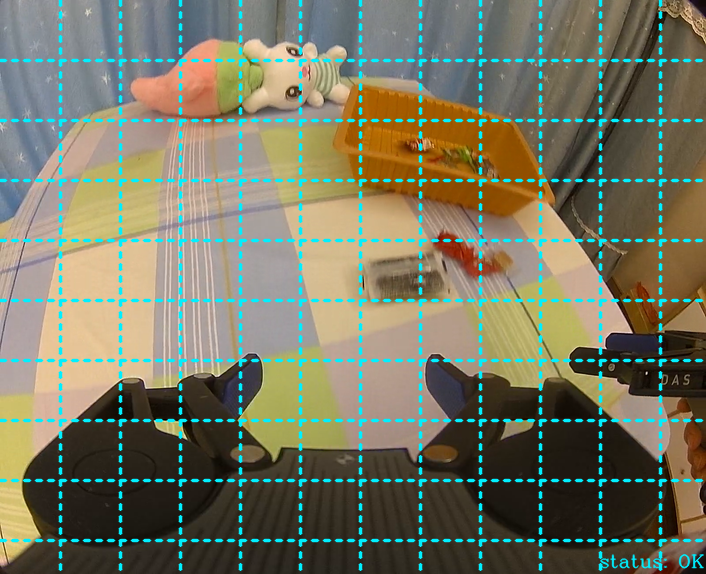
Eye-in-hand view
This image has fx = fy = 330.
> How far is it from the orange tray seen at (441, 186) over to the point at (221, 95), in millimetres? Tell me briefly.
Roughly 352 millimetres.
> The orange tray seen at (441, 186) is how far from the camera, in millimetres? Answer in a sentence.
Its depth is about 372 millimetres.
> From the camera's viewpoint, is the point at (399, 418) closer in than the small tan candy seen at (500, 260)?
Yep.
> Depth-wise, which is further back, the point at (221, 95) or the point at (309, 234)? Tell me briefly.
Farther: the point at (221, 95)
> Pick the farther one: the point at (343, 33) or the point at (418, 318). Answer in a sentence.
The point at (343, 33) is further away.
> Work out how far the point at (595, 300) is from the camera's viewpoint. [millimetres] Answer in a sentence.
The point at (595, 300) sits about 337 millimetres away.
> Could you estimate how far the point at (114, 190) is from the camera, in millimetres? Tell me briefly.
Estimated at 360 millimetres.
